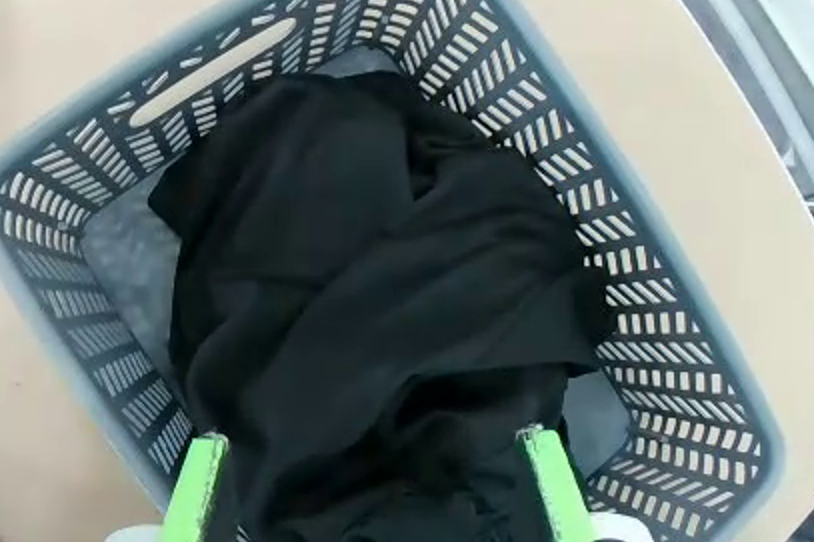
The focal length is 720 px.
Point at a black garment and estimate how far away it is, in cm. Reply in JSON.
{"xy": [389, 305], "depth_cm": 25.7}
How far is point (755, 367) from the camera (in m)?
0.424
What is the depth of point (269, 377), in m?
0.252
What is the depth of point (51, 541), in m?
0.342
